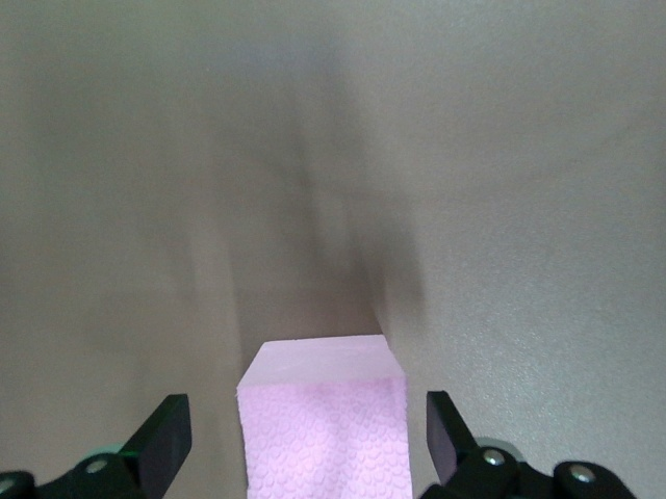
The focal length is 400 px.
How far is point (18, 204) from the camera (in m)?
0.22
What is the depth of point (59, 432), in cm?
22.7
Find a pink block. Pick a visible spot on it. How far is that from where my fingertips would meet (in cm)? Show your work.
Where the fingertips would meet: pixel (308, 397), depth ≈ 16.4 cm
Pink block: pixel (323, 402), depth ≈ 13.9 cm
Forward = object depth − fingertip depth = 13.9 − 16.4 = -2.5 cm
Right of the fingertips ≈ 0.7 cm
Down from the fingertips ≈ -0.7 cm
Total distance = √(forward² + right² + down²) = √((-2.5)² + 0.7² + (-0.7)²) = 2.7 cm
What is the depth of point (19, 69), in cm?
21.9
